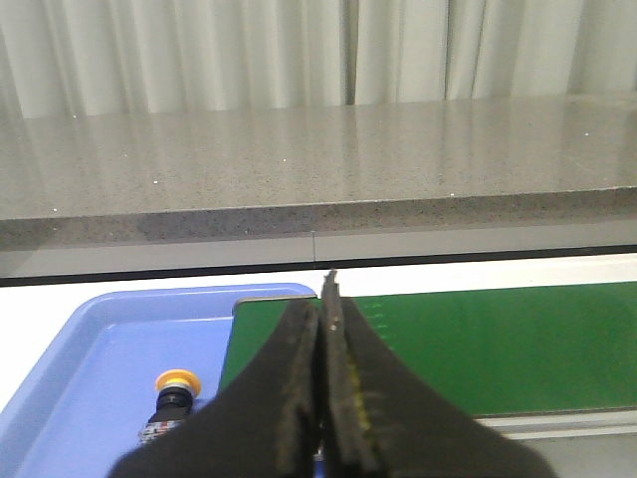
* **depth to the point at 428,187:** 613 mm.
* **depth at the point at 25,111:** 1025 mm.
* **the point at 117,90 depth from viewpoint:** 1038 mm.
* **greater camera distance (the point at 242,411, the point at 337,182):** The point at 337,182.
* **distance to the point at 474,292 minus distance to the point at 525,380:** 101 mm.
